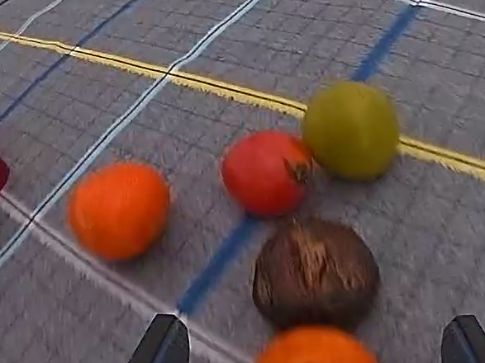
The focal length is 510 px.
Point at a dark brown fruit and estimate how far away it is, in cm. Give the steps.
Pixel: (315, 275)
Opposite edges: (254, 273), (379, 274)
Apparent size = sqrt((379 - 254)^2 + (274 - 273)^2) = 125 px
Physical size ≈ 3.9 cm
Depth = focal length * physical size / apparent size = 510 * 3.9 / 125 = 15.9 cm
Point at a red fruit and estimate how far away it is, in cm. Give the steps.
Pixel: (268, 167)
Opposite edges: (221, 174), (310, 174)
Apparent size = 310 - 221 = 89 px
Physical size ≈ 3.4 cm
Depth = focal length * physical size / apparent size = 510 * 3.4 / 89 = 19.5 cm
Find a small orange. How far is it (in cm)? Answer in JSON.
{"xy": [121, 200], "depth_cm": 17.4}
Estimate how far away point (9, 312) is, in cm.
18.7
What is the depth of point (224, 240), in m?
0.19
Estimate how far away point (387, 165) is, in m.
0.19
